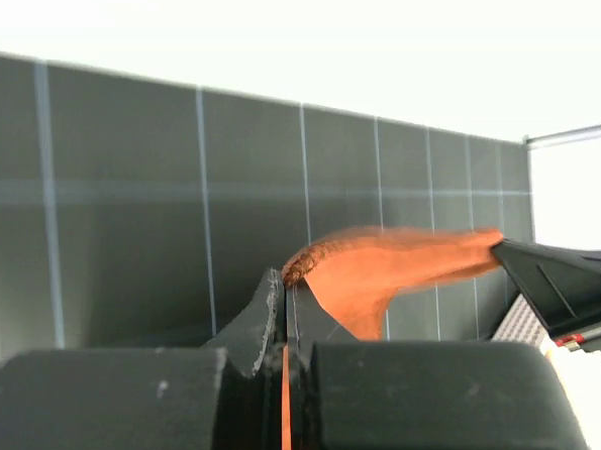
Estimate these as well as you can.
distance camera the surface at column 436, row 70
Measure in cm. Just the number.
39.8
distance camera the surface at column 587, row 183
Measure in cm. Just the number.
73.1
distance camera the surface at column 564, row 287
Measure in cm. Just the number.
31.6
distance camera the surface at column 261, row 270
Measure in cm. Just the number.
33.8
